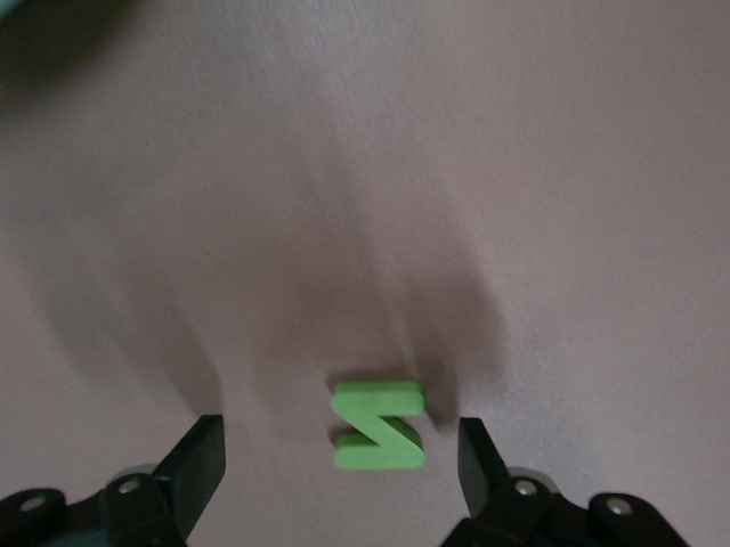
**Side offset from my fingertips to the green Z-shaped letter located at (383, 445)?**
1.6 cm right.

